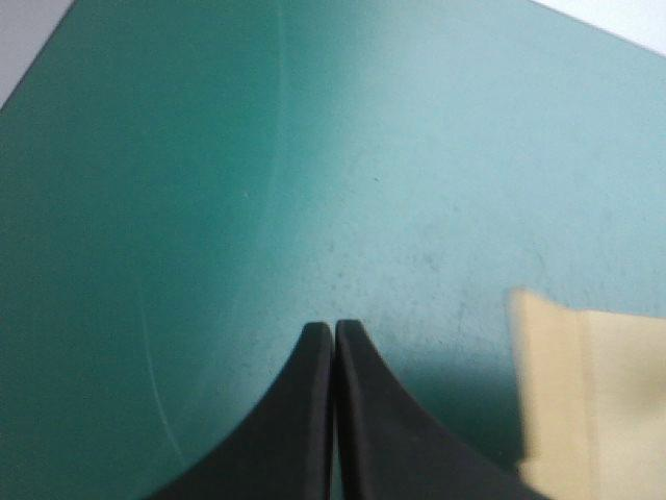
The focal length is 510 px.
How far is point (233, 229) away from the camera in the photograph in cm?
33.1

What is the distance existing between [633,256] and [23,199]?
1.406 ft

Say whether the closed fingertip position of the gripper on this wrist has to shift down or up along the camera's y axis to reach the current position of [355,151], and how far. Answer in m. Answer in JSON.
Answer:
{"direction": "up", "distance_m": 0.084}

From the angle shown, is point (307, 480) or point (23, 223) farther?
point (23, 223)

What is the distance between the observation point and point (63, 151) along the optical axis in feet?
1.061

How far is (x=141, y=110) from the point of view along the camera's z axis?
342 millimetres

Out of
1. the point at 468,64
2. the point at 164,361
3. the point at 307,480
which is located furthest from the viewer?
the point at 468,64

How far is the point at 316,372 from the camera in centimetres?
9.2

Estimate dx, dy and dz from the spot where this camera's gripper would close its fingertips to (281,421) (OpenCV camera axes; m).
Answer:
(-0.009, -0.002, -0.043)

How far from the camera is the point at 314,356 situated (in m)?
0.097

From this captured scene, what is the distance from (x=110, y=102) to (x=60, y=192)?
0.223 ft

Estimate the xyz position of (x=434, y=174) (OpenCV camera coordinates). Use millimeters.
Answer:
(77, -36, 374)

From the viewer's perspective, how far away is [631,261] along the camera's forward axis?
399mm

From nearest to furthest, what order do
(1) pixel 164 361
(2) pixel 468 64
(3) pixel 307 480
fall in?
(3) pixel 307 480
(1) pixel 164 361
(2) pixel 468 64

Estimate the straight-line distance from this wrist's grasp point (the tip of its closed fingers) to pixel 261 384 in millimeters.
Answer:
199

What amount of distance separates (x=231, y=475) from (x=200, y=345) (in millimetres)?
254

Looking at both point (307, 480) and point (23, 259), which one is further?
point (23, 259)

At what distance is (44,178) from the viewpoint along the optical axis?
1.035 feet

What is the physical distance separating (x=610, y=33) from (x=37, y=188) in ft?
1.566

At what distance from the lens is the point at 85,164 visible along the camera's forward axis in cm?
32.4

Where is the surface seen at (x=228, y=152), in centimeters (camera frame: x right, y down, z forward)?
(-6.7, -4.8, 34.5)

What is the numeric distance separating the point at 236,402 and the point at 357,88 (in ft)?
0.772

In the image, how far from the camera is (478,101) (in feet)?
1.332

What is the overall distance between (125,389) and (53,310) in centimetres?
6.0

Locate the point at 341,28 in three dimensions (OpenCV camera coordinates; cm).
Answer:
(1.0, -15.2, 40.1)

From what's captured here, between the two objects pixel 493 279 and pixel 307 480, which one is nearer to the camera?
pixel 307 480

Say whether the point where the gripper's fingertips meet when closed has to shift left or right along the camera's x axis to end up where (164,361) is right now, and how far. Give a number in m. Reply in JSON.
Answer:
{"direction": "left", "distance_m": 0.096}
